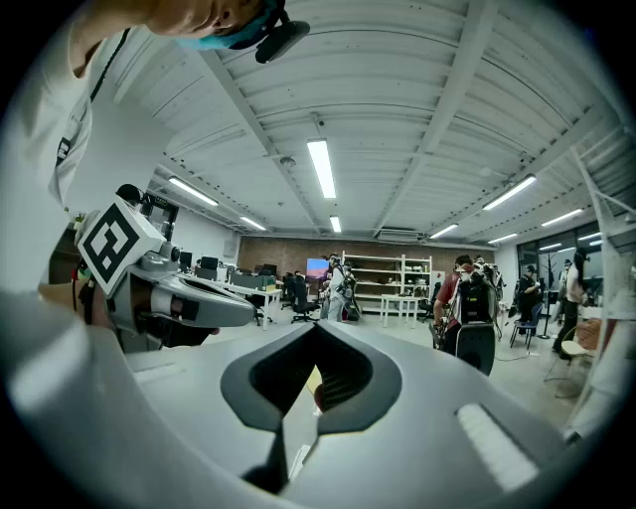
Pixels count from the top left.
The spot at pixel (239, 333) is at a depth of 2.3m.
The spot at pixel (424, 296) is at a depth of 4.2m.
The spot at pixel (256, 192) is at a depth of 3.2m.
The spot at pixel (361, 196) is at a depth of 3.1m.
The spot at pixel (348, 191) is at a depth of 2.9m.
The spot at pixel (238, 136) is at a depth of 1.6m.
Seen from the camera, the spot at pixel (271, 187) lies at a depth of 2.9m.
